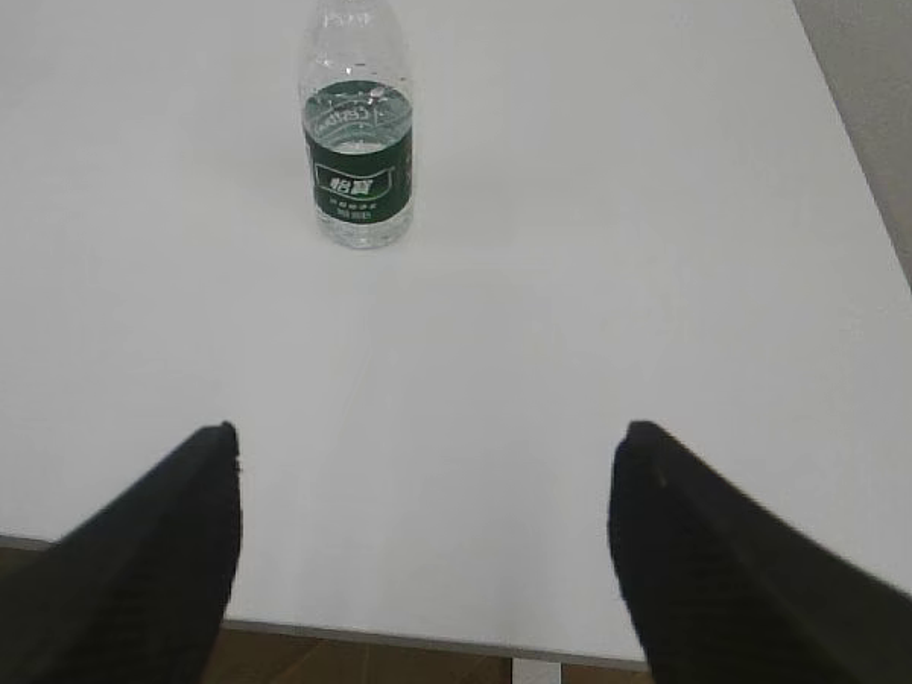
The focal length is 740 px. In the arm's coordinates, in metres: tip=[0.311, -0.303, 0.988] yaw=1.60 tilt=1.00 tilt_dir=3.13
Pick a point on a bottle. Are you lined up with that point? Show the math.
Bottle: at (356, 79)
Going straight down, the gripper lands at: (378, 654)
Error right in the picture ≈ -0.017 m
Error up in the picture ≈ 0.246 m
Picture right, in the arm's axes = (cos(yaw), sin(yaw)) = (cos(1.60), sin(1.60)) = (-0.029, 1.000)
Picture up, in the arm's axes = (-sin(yaw), cos(yaw)) = (-1.000, -0.029)
Move = error right × picture right + error up × picture up = -0.017 × (-0.029, 1.000) + 0.246 × (-1.000, -0.029) = (-0.246, -0.024) m
New position = tip + move = (0.311, -0.303) + (-0.246, -0.024) = (0.065, -0.327) m
Length of the move = √((-0.246)² + (-0.024)²) = 0.247 m
Lined up (within 0.02 m)? 0.247 ≥ 0.02, so no
